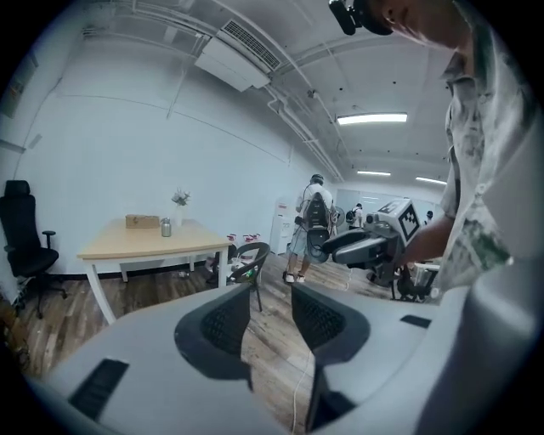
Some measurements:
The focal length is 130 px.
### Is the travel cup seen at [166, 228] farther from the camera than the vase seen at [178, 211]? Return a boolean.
false

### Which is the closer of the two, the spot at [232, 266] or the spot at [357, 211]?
the spot at [232, 266]

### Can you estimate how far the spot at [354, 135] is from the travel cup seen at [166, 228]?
~5.10 m

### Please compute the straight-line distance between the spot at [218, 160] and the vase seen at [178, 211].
~1.08 m

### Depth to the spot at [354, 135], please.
~3.30 m

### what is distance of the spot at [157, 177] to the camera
~1.24 m

